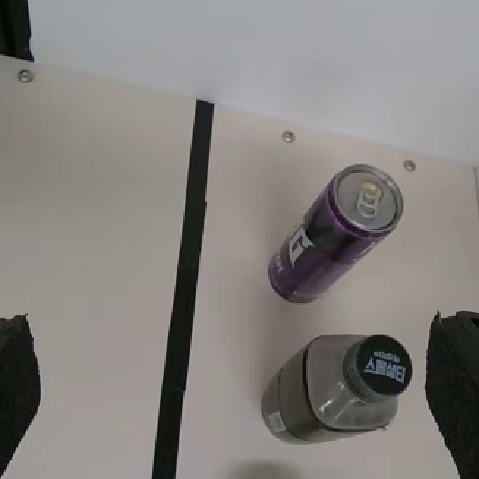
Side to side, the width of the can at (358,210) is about 5.2 centimetres.
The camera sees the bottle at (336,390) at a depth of 36.7 centimetres.
